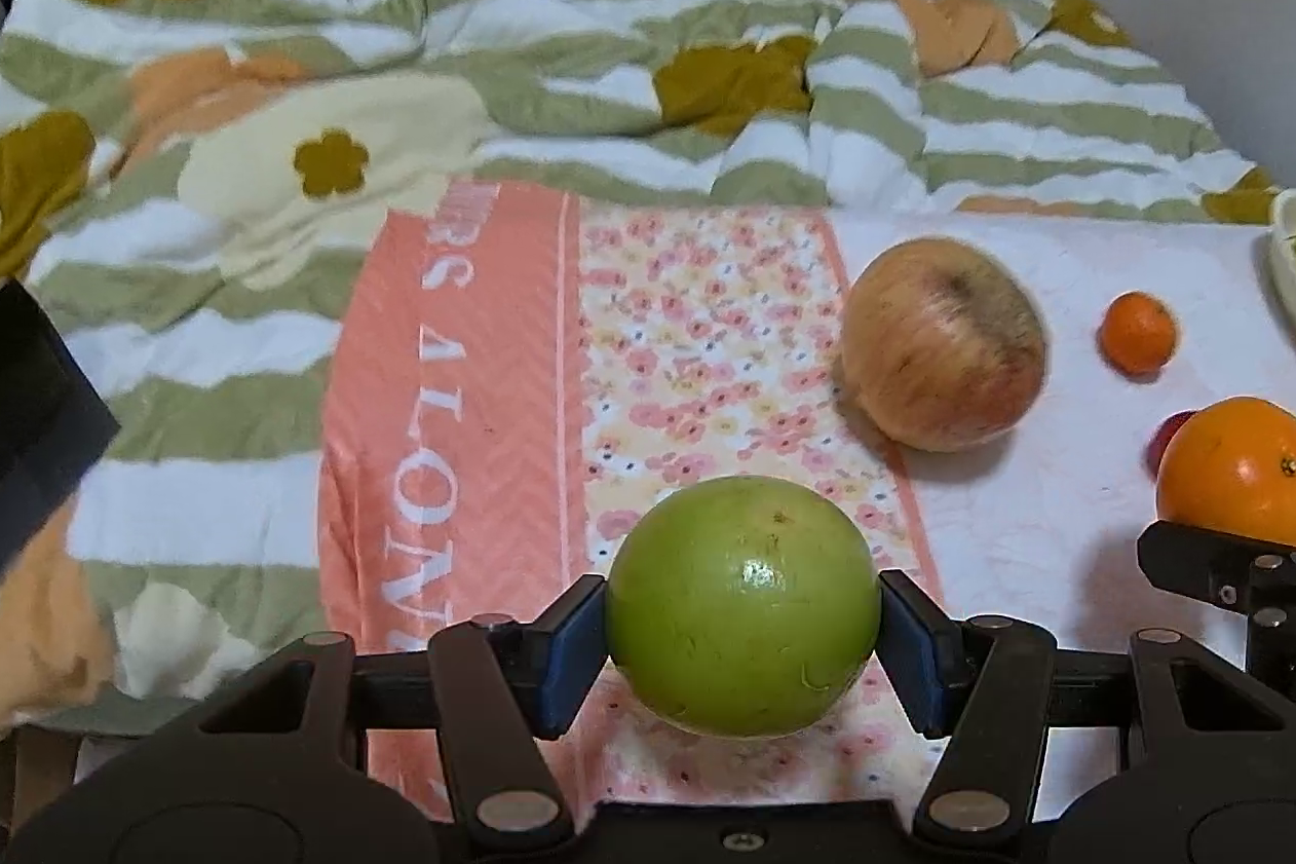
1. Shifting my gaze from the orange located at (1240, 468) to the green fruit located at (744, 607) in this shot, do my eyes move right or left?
Left
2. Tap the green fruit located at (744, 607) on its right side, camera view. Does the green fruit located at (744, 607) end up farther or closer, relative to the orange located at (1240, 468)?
Farther
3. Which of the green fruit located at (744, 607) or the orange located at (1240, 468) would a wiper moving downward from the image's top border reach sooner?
The orange
